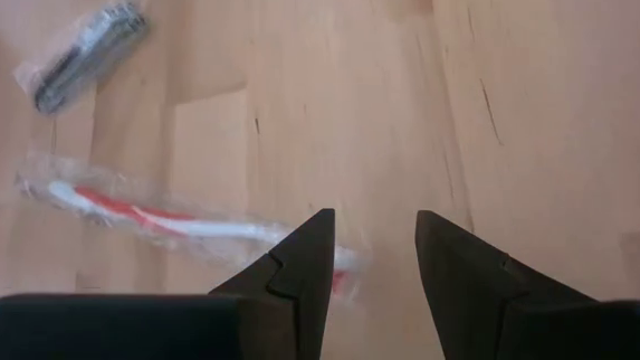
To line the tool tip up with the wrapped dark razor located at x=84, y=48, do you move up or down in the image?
up
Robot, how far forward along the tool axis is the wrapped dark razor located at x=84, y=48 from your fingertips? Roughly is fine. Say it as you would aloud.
one hundred seven millimetres
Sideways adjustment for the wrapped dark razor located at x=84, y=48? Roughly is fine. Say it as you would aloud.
left by one hundred fifty-three millimetres
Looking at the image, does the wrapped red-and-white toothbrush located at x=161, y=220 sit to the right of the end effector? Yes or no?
no
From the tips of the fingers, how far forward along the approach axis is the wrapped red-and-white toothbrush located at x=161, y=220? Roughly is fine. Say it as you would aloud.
forty-six millimetres
